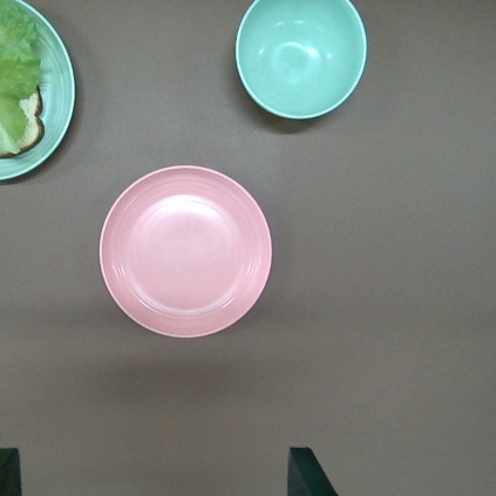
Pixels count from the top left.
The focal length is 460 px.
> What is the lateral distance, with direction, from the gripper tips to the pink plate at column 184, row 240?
Right by 0.010 m.
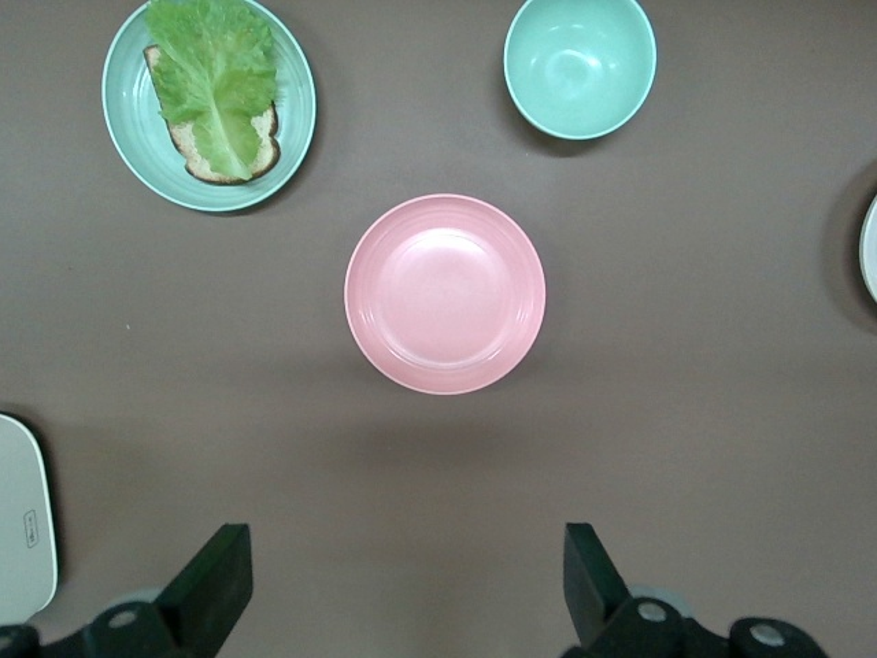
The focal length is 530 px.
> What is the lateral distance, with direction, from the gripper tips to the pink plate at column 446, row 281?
Right by 0.013 m.
